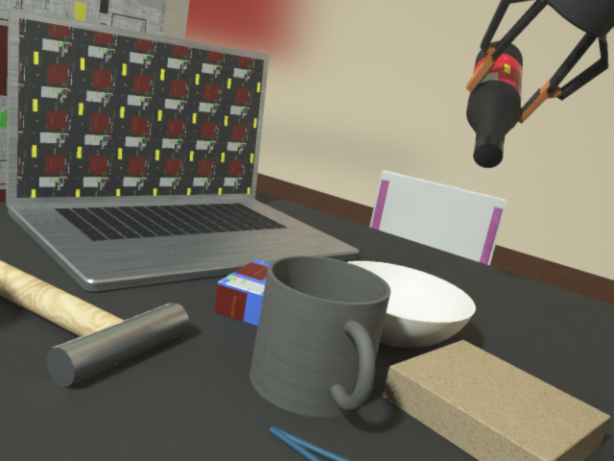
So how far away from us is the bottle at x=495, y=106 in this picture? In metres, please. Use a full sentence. The camera is separated from the bottle at x=495, y=106 by 0.657 metres.
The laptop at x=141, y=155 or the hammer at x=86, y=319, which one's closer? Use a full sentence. Of the hammer at x=86, y=319 and the laptop at x=141, y=155, the shallower in depth is the hammer.
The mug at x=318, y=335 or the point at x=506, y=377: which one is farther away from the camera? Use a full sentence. From the camera's viewpoint, the farther of the mug at x=318, y=335 and the point at x=506, y=377 is the point at x=506, y=377.
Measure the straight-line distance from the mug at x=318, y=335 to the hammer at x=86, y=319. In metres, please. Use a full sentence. The vector from the mug at x=318, y=335 to the hammer at x=86, y=319 has a length of 0.175 metres.
